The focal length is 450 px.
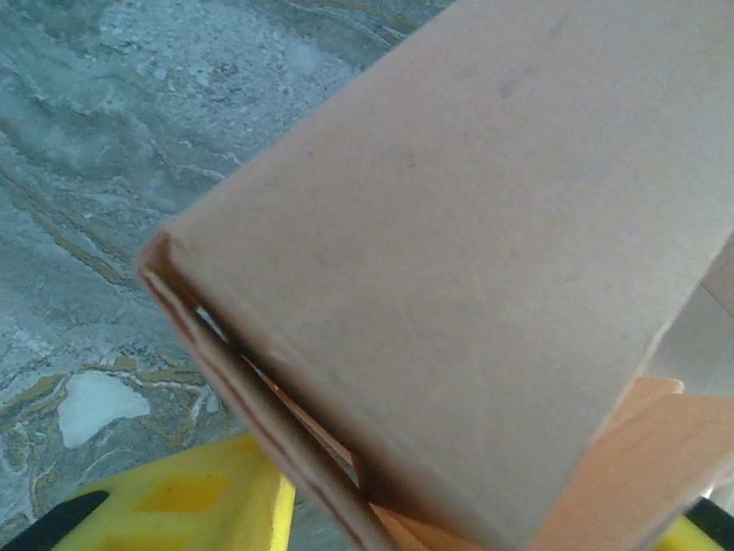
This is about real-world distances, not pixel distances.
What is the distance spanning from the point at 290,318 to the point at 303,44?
142 mm

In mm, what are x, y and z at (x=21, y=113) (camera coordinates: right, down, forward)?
(-103, -48, 130)

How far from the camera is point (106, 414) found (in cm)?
11.9

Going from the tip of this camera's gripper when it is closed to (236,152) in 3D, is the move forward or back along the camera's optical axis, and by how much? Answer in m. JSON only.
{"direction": "forward", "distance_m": 0.051}

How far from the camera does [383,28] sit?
169 millimetres

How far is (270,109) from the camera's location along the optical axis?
0.150 metres

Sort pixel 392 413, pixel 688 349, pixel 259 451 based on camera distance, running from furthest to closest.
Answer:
pixel 688 349
pixel 259 451
pixel 392 413

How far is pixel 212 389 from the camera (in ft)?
0.419

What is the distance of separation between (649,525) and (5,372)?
0.144m

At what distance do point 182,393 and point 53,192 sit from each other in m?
0.069

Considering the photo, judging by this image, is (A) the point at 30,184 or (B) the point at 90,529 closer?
(B) the point at 90,529

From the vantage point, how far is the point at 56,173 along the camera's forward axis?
0.129 meters

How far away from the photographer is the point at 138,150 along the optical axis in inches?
5.36

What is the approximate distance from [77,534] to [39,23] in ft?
0.498

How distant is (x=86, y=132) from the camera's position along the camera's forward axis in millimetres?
134

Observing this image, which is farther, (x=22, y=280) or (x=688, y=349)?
(x=688, y=349)

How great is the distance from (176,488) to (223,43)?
14.0 centimetres

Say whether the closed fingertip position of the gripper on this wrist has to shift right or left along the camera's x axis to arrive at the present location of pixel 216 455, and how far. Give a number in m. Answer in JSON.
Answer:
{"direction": "left", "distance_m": 0.027}

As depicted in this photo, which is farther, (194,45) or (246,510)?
(194,45)

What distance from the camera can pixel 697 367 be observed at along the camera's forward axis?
0.172 metres

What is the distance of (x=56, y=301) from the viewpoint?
0.122m

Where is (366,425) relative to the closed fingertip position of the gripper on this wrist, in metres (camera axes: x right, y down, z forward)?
(-0.002, -0.020, -0.047)

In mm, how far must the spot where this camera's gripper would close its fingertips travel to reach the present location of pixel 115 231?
97

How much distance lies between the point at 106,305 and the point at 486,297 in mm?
115

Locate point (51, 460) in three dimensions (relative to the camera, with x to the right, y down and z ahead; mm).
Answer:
(-83, 47, 114)

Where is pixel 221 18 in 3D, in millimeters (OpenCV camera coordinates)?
(-52, -88, 153)

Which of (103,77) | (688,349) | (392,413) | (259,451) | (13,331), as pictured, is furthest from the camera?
(688,349)
